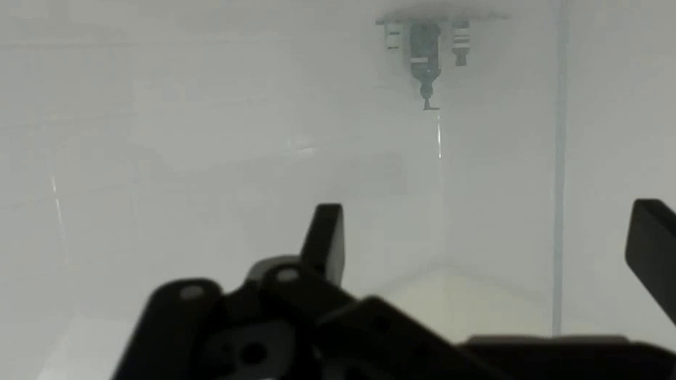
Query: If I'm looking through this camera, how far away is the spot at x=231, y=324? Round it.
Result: 4in.
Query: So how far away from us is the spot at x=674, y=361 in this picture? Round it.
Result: 3in.
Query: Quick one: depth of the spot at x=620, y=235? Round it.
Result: 41in.
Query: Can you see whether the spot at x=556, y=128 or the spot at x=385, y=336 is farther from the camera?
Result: The spot at x=556, y=128.
